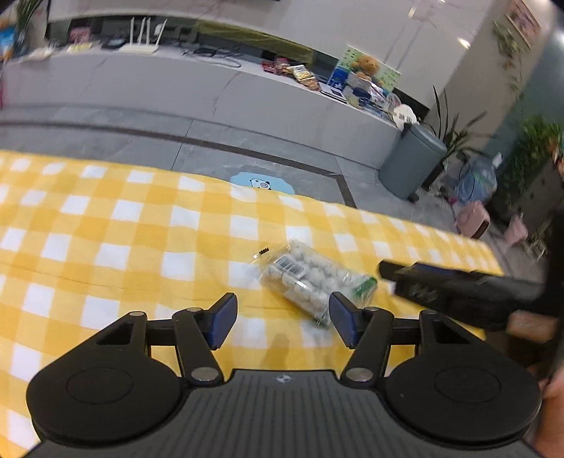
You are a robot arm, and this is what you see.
What distance separates point (207, 270) from the camera? Reply in plain English.
Answer:
Point (207, 270) sits about 8.6 in away.
How far away from the viewer does point (128, 278) sit? Reply in plain English.
Answer:
Point (128, 278) sits about 7.2 in away.
What is the distance between the camera and point (223, 197)? Reply in plain English.
Answer:
11.1 in from the camera.
How do point (498, 227) and point (163, 137) compare, which is closer to the camera? Reply in plain English.
Answer:
point (163, 137)
What depth would a depth sensor at the camera report for point (463, 151)? Reply in plain English.
Answer:
67.1 in or so.
Is point (313, 82) less than 24 in out from the lens?
Answer:
No
what is distance between point (163, 137) and point (463, 151)
Reply in plain English.
Answer:
Roughly 84.3 in in a straight line.
